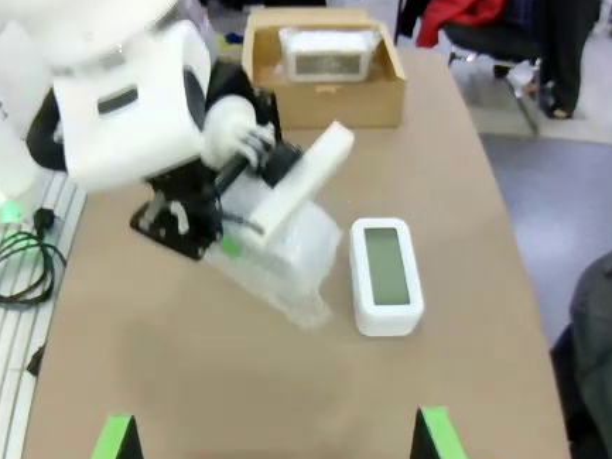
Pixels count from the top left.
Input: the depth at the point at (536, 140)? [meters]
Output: Roughly 2.224 m.
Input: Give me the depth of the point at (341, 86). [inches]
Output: Roughly 29.3 in.
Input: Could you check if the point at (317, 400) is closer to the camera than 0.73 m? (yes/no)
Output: Yes.
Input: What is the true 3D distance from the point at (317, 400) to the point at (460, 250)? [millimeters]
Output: Roughly 275 mm.
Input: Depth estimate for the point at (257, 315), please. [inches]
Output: Roughly 23.0 in.
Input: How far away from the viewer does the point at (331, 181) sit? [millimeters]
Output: Roughly 725 mm.
